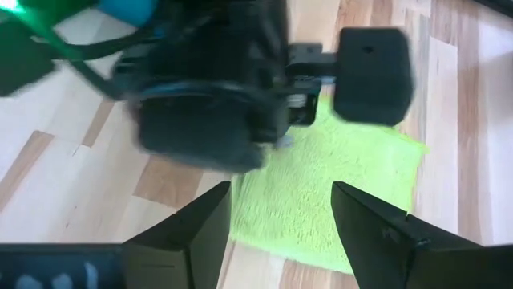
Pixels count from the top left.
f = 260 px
The gap from the gripper tips to the lime green towel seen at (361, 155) is around eighteen centimetres.
